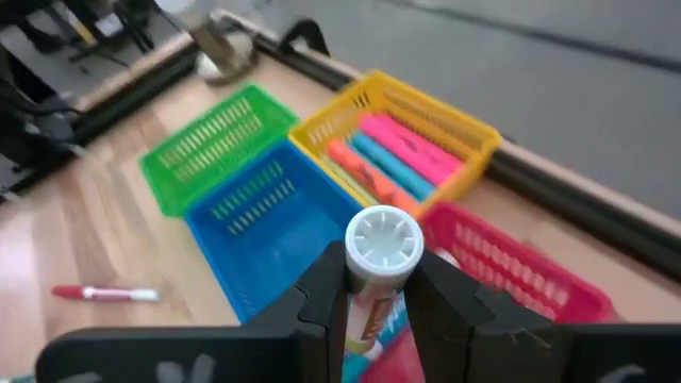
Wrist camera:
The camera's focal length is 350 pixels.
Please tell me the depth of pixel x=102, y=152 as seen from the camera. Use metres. 0.508 metres
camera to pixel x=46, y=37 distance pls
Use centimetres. 281.7 centimetres
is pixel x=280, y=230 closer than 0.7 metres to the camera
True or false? true
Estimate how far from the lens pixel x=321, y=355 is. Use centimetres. 5.5 centimetres
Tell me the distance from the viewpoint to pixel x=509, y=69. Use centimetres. 160.5 centimetres
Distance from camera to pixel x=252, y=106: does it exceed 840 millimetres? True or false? false
